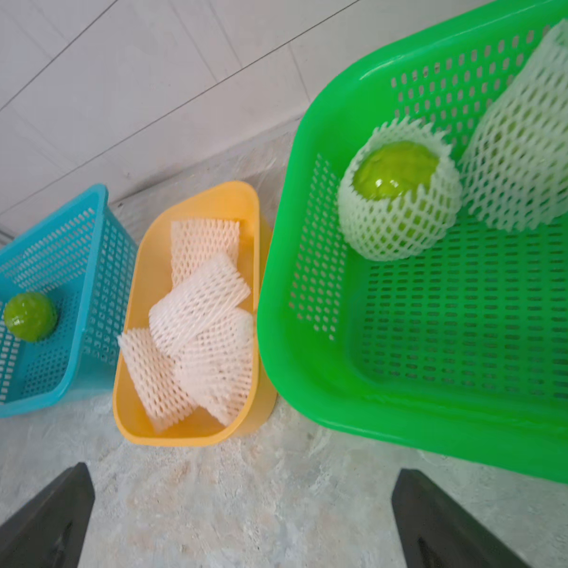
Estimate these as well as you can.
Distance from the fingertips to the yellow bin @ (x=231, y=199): 30.0 centimetres.
